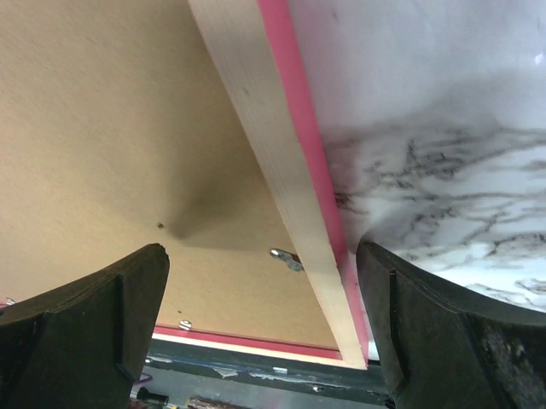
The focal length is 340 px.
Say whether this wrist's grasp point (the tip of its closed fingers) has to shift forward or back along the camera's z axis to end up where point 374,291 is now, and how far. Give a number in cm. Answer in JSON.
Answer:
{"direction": "back", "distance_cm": 2.2}

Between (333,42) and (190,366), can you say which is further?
(190,366)

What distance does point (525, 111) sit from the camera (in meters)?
0.088

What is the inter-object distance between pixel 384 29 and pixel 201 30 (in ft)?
0.144

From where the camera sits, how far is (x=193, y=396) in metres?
0.648

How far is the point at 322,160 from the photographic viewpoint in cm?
11.2

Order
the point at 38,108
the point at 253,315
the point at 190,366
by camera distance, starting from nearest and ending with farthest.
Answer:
the point at 38,108 → the point at 253,315 → the point at 190,366

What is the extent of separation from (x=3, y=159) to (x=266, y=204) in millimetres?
120

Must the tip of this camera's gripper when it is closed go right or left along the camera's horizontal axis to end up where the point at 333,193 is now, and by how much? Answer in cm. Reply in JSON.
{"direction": "right", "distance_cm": 2.8}

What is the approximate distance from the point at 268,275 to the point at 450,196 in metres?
0.093

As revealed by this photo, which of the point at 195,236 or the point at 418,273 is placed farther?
the point at 195,236

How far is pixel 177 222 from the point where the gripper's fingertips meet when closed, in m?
0.040

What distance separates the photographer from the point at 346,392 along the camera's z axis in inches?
13.43

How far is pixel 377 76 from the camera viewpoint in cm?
9.0

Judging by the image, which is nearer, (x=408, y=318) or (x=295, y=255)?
(x=408, y=318)

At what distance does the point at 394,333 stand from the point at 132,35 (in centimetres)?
11.9

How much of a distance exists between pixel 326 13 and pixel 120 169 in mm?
99

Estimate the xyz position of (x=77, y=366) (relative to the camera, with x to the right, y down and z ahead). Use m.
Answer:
(-0.049, 0.039, 0.081)

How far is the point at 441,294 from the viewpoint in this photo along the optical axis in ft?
0.281

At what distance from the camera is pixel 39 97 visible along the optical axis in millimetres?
118

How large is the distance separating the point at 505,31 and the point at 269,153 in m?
0.064

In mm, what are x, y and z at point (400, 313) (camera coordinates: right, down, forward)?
(38, 32, 100)

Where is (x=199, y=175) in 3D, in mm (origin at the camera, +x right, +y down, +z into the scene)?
(-29, -12, 128)

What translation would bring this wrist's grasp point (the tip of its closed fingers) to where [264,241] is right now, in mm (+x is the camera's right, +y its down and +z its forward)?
(1, -4, 1)

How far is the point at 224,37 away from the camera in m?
0.079

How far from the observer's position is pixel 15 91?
0.118 metres

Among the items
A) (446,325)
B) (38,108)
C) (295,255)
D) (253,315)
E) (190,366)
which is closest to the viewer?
(446,325)
